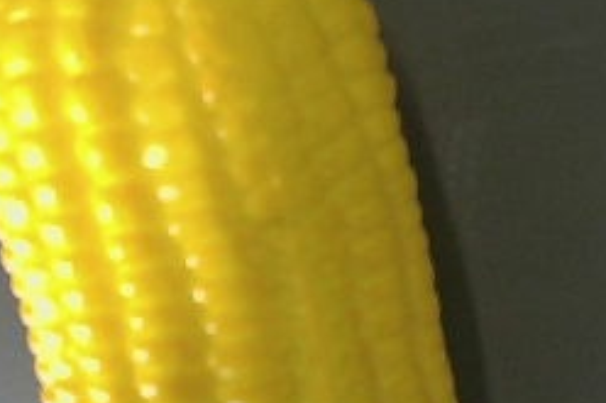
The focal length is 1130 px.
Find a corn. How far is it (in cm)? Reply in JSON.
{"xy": [194, 157], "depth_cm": 12.2}
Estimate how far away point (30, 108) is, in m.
0.123
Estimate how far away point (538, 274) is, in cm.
16.9
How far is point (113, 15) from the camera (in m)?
0.123
